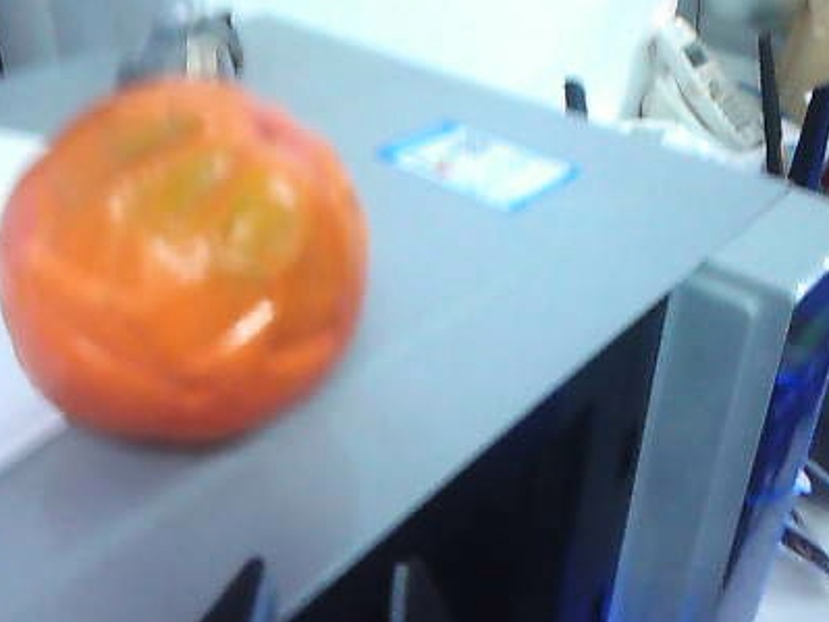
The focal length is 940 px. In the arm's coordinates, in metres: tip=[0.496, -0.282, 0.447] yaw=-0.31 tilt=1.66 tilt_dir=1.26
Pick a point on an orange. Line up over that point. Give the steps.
Orange: pixel (181, 256)
Going straight down, the gripper lands: below the picture
Error right in the picture ≈ -0.037 m
Error up in the picture ≈ 0.083 m
Picture right, in the arm's axes = (cos(yaw), sin(yaw)) = (cos(-0.31), sin(-0.31)) = (0.952, -0.305)
Picture up, in the arm's axes = (-sin(yaw), cos(yaw)) = (0.305, 0.952)
Move = error right · picture right + error up · picture up = -0.037 · (0.952, -0.305) + 0.083 · (0.305, 0.952) = (-0.010, 0.090) m
Goal = tip + move = (0.496, -0.282) + (-0.010, 0.090) = (0.486, -0.192) m
Distance to move = √((-0.010)² + 0.090²) = 0.091 m
Lined up before the move (within 0.02 m)? 0.091 ≥ 0.02, so no
